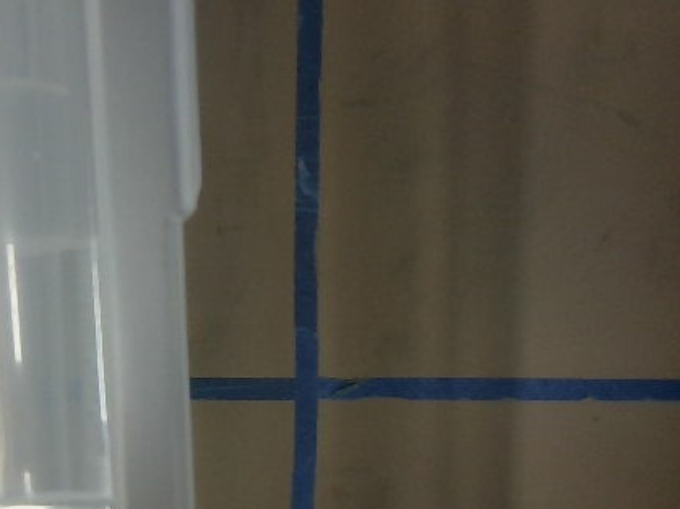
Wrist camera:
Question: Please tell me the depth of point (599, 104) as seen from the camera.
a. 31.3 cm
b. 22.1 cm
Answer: a

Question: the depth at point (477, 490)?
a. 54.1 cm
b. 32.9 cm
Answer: b

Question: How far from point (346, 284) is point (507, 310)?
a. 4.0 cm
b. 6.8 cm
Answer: b

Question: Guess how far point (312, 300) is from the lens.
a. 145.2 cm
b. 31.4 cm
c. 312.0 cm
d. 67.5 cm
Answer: b

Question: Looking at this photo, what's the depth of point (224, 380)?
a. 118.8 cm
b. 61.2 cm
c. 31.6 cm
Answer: c

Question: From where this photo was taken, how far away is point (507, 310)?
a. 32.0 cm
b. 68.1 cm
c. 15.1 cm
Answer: a

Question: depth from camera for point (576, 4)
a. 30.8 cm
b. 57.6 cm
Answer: a

